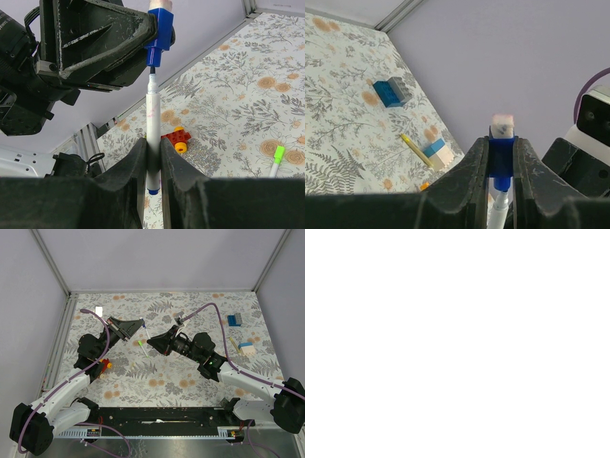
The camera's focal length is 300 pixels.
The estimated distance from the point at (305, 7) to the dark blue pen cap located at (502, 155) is 0.743 metres.
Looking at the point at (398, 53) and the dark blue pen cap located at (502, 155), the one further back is the point at (398, 53).
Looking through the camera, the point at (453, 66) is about 0.900 metres away.
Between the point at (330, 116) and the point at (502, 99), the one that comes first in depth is the point at (330, 116).
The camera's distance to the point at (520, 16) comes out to 0.804 metres.
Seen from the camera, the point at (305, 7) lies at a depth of 0.727 metres.
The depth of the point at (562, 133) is 0.790 metres.
